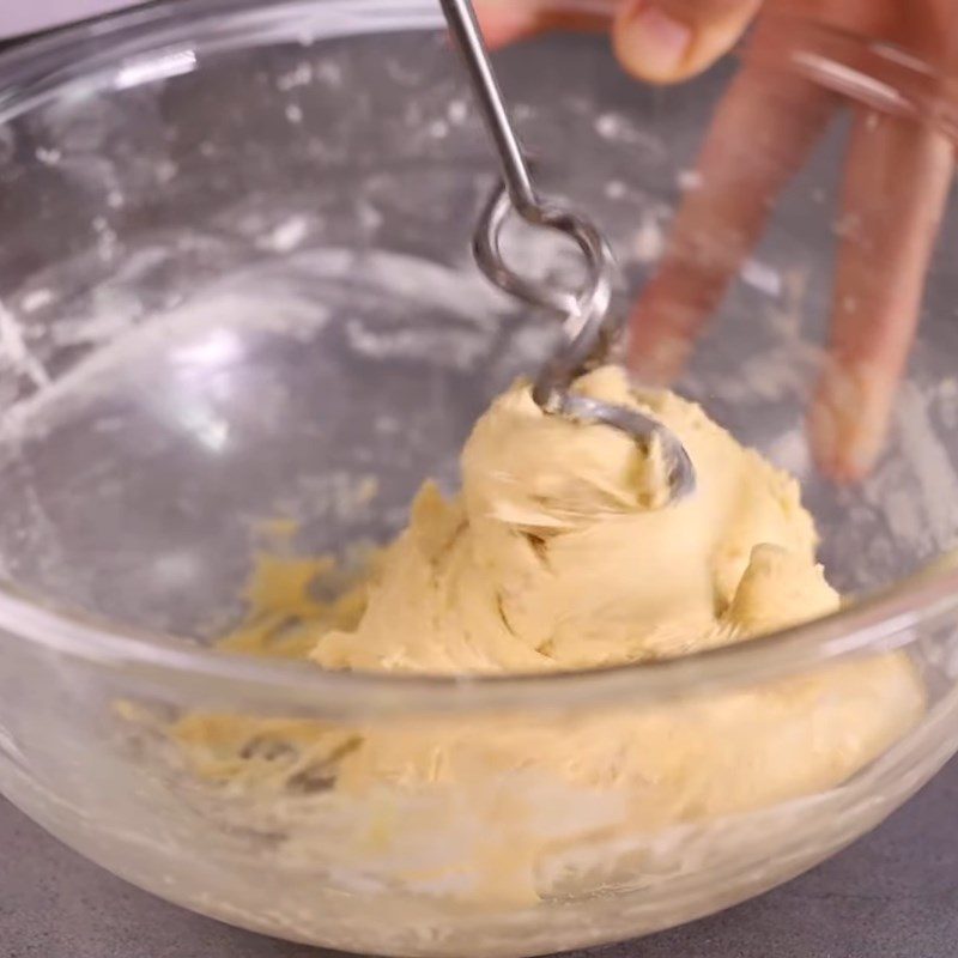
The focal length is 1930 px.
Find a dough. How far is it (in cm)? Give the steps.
Location: (557, 607)
Edges: (192, 769), (820, 577)
Apparent span = √((820 − 192)² + (769 − 577)²) = 657 px
Physical span ≈ 14.5 cm
Depth = focal length × physical span ÷ apparent span = 1930 × 14.5 ÷ 657 = 42.6 cm
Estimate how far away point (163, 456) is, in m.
0.531
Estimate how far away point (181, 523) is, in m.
0.524
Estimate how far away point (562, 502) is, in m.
0.436
